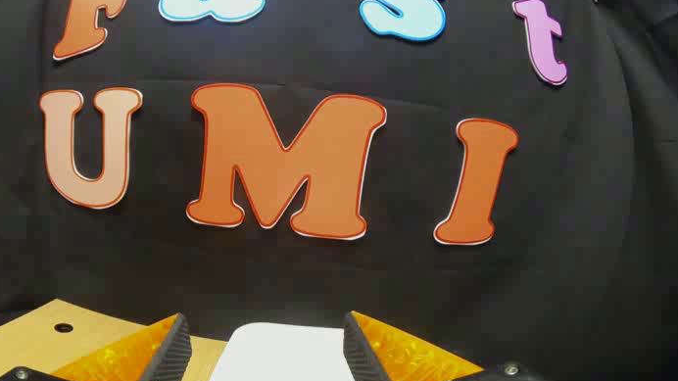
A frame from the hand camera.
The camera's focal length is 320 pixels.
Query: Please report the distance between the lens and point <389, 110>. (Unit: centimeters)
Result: 52.6 centimeters, roughly.
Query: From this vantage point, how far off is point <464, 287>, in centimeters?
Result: 63.7 centimeters.
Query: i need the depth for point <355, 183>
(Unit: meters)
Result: Close to 0.543 meters.
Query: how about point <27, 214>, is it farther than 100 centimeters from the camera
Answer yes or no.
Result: No
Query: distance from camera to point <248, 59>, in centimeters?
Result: The depth is 48.0 centimeters.
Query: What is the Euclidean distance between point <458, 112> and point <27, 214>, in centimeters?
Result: 98.4 centimeters
